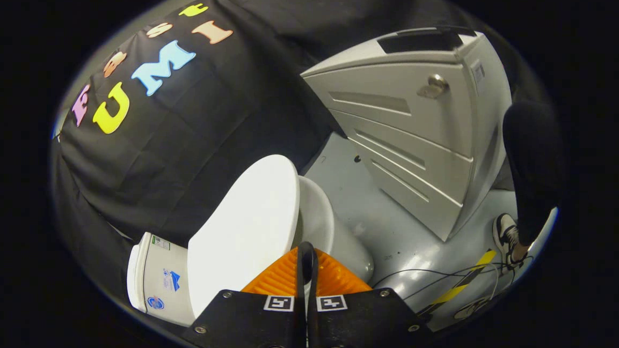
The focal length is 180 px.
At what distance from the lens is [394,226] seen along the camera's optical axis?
1.744ft

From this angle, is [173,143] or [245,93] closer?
[173,143]

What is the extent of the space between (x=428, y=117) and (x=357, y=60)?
11.5cm

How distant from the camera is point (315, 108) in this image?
1128 mm

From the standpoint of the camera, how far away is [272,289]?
0.246ft

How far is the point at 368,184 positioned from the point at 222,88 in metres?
0.938

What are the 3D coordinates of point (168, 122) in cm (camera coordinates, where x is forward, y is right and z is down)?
(68.0, -75.9, -32.2)

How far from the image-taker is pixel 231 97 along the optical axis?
82.3 centimetres

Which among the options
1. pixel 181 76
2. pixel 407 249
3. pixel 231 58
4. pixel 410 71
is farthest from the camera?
pixel 231 58

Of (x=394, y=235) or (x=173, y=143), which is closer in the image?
(x=394, y=235)

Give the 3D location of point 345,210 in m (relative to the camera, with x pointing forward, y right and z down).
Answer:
(0.695, 0.147, 0.173)

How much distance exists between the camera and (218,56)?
67.7 cm

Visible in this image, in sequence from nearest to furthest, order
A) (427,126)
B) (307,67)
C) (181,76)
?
(427,126) < (181,76) < (307,67)

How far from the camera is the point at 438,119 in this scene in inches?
5.63

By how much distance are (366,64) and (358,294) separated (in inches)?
9.53

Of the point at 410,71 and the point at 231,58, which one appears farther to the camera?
the point at 231,58

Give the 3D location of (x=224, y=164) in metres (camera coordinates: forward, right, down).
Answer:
(0.927, -0.489, -0.065)

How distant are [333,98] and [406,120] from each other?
195mm

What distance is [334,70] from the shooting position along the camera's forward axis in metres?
0.233

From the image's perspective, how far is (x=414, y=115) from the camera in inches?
6.94

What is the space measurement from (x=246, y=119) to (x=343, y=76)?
82.1cm

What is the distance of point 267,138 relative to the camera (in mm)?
1019

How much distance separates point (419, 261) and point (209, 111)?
3.891 feet
